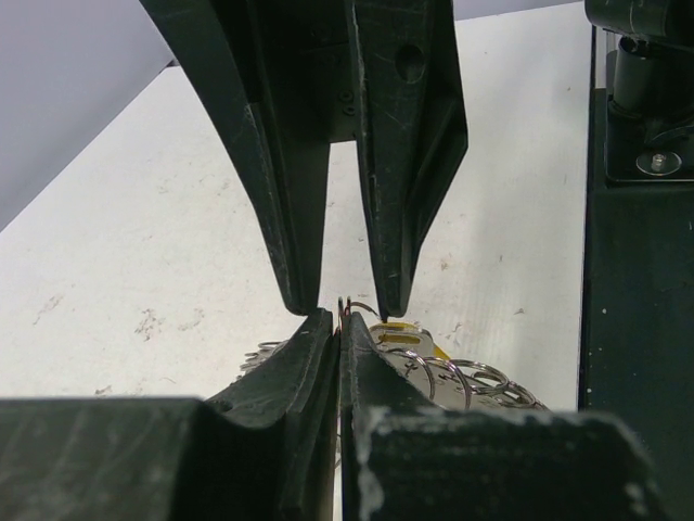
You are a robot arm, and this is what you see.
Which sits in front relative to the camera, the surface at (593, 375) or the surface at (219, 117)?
The surface at (219, 117).
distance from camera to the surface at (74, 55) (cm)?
Approx. 74.9 cm.
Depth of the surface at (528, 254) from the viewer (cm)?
Approx. 34.6 cm.
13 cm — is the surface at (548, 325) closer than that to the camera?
No.
